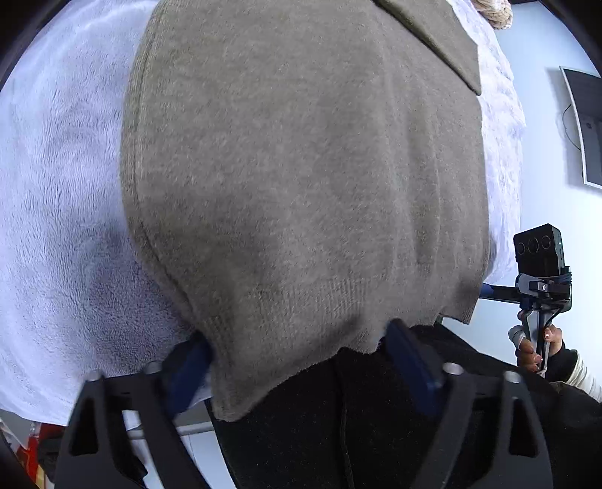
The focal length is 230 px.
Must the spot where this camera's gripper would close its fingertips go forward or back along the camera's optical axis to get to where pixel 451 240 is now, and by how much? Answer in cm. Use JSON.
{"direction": "forward", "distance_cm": 6.8}

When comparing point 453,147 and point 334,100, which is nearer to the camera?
point 334,100

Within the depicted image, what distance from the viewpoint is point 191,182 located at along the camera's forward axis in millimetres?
87

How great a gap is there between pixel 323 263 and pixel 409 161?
4.72 inches

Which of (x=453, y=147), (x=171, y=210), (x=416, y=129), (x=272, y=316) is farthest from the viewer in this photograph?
(x=453, y=147)

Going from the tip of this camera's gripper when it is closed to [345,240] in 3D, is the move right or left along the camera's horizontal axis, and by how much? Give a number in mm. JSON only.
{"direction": "right", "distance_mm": 25}

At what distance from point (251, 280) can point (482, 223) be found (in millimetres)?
297

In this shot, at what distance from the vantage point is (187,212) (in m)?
0.090

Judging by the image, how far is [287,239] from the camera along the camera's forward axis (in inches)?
4.39

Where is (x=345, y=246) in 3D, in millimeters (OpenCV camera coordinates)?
(24, -5, 130)

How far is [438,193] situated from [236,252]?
0.591ft

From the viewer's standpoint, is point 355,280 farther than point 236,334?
Yes

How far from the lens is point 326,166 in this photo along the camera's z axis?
0.393 feet

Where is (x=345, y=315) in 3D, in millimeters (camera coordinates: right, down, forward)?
(26, 35, 134)

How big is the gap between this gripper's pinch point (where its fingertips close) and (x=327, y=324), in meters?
0.015

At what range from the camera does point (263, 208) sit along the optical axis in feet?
0.339

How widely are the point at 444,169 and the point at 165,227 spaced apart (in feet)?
0.796

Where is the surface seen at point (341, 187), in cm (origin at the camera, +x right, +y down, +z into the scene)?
(2.2, -3.9, 12.5)

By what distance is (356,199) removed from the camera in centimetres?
12.8

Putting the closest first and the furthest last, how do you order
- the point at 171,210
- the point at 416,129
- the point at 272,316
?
1. the point at 171,210
2. the point at 272,316
3. the point at 416,129

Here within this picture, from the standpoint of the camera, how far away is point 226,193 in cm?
9.5

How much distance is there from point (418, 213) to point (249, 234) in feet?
0.466

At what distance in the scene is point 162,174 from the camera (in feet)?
0.264

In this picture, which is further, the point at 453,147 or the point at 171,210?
the point at 453,147

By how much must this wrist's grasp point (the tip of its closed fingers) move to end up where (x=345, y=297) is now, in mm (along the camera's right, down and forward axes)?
(26, -11, 2)

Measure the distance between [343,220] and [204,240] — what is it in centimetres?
7.5

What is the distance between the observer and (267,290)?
0.360ft
